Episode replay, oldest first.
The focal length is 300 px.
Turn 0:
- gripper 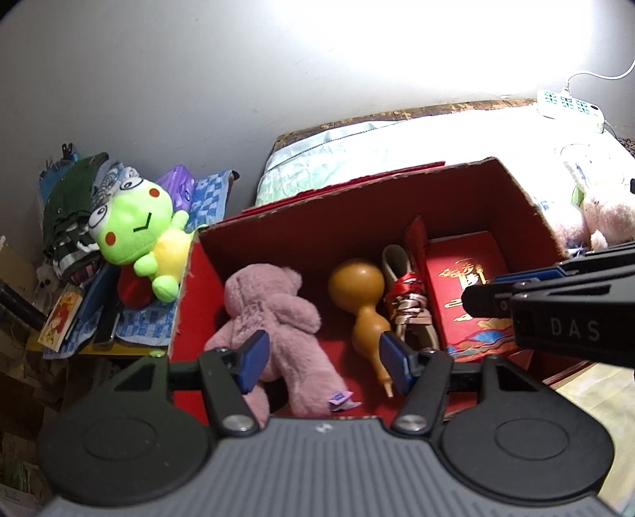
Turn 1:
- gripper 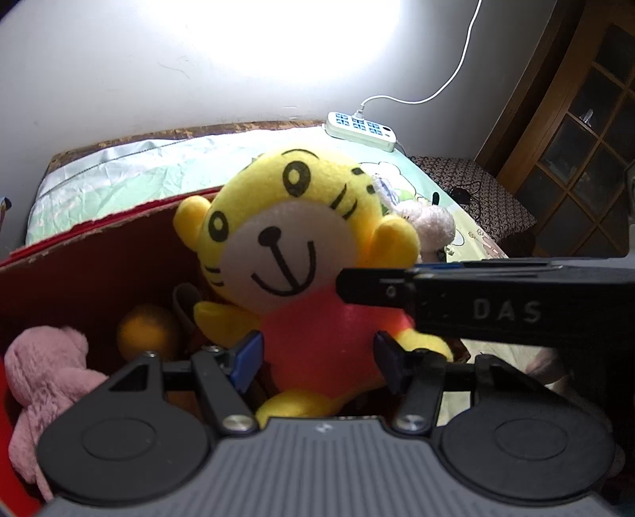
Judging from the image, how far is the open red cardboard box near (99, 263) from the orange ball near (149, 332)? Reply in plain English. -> Around 6.4 centimetres, point to point.
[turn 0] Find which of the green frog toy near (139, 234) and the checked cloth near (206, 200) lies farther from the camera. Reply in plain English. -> The checked cloth is the more distant one.
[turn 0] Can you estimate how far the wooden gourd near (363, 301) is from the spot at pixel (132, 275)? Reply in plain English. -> Somewhere around 37.3 centimetres.
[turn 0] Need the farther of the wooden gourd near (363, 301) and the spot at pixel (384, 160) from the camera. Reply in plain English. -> The spot at pixel (384, 160) lies farther out.
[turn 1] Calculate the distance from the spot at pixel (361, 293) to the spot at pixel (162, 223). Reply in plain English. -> approx 14.2 centimetres
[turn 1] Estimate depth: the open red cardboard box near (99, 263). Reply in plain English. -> Approximately 15.8 centimetres.
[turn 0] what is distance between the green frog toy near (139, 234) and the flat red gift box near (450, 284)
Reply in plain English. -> Around 40.3 centimetres.
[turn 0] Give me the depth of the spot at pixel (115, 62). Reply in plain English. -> Depth: 42.7 centimetres.
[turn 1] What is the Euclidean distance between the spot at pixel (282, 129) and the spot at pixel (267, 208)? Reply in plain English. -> Just about 53.9 centimetres.
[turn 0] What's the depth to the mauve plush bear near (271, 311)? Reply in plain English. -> I'd estimate 23.1 centimetres.
